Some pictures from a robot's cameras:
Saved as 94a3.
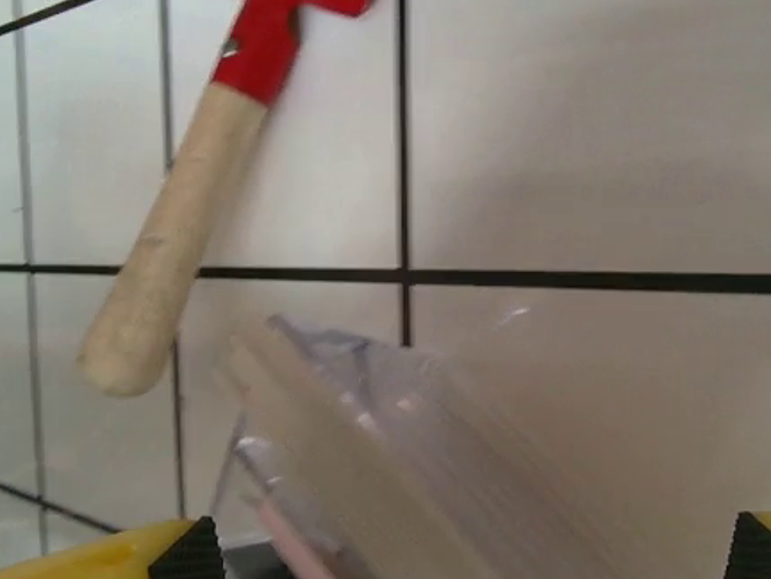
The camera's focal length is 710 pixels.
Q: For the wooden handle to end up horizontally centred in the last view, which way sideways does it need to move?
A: Right
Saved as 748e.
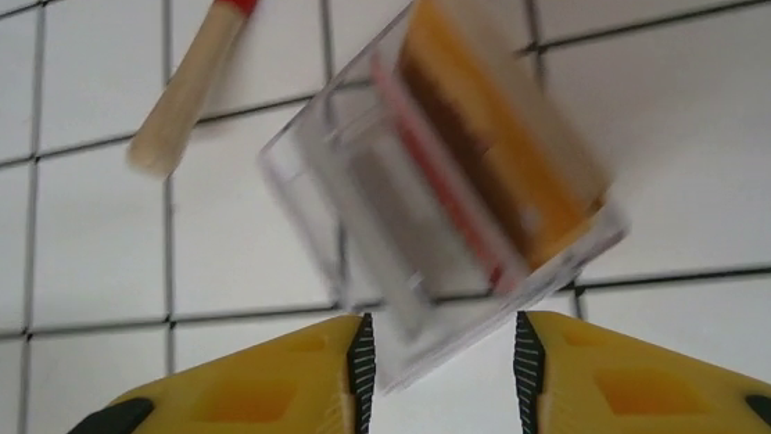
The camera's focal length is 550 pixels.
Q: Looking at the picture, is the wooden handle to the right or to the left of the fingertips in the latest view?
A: Left
